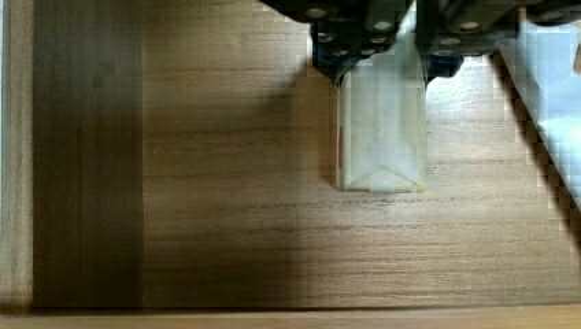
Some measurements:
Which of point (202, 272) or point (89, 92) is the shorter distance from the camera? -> point (89, 92)
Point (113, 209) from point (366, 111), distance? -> 99 millimeters
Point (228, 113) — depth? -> 193 millimeters
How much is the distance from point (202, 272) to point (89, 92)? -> 90 millimeters
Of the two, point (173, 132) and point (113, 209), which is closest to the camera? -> point (113, 209)
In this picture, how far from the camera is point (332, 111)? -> 193 millimeters
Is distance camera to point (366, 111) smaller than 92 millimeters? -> no
